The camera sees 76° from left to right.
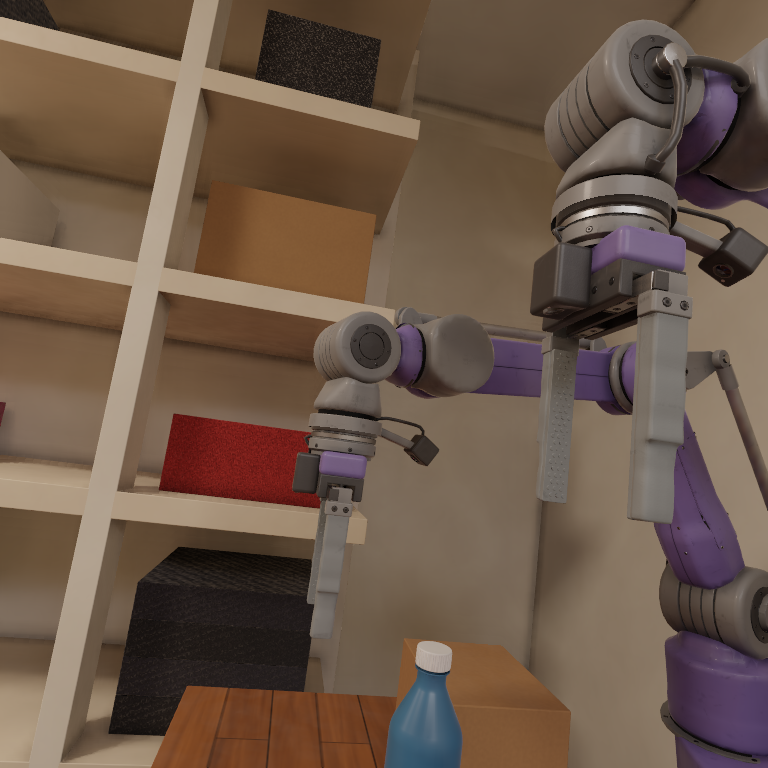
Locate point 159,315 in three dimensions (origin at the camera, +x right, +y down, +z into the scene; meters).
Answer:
(-0.456, -0.139, 1.005)

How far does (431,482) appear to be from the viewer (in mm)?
1838

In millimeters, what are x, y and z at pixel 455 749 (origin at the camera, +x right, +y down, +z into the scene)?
(64, 329, 444)

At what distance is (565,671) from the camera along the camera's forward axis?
159.7 centimetres

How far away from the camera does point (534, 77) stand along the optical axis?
1841 mm

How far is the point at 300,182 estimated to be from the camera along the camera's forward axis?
1.361 m

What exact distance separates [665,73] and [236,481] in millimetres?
975

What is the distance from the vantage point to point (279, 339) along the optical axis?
1272mm

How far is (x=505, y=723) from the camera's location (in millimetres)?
568

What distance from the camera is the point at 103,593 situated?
0.931 meters

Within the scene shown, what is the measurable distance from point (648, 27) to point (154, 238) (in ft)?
3.067

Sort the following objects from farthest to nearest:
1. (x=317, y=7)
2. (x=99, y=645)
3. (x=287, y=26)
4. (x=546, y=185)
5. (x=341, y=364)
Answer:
(x=546, y=185), (x=317, y=7), (x=287, y=26), (x=99, y=645), (x=341, y=364)

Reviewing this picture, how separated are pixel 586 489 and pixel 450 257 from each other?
1.000 metres

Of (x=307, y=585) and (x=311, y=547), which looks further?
(x=311, y=547)

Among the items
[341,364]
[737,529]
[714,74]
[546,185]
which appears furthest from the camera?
[546,185]

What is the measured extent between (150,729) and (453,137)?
2131mm

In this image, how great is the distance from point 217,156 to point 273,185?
0.543 ft

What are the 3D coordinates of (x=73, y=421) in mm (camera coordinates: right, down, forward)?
(-869, 105, 1383)

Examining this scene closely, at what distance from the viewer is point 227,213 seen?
111.0cm

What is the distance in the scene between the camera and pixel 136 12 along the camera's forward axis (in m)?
1.422

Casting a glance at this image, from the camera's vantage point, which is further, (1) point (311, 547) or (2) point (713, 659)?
(1) point (311, 547)

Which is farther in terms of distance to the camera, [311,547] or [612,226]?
[311,547]

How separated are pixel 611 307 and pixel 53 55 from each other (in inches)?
49.27
